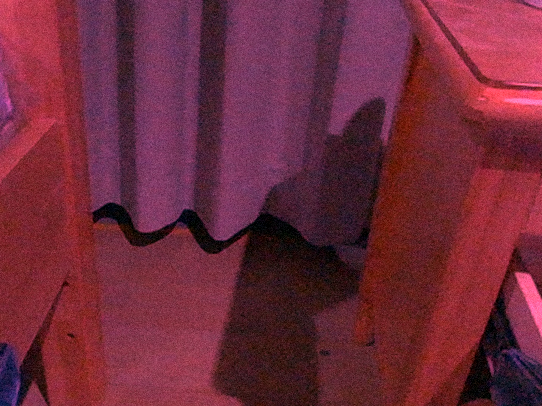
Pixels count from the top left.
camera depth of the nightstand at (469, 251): 0.404 m
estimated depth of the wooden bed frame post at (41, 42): 0.473 m
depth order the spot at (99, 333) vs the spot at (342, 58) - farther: the spot at (342, 58)
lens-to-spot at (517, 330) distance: 0.372 m
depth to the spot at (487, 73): 0.367 m
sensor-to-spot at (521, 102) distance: 0.341 m
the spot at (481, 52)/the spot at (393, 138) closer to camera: the spot at (481, 52)
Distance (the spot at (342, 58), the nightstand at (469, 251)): 0.530 m
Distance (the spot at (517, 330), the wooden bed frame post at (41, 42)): 0.405 m
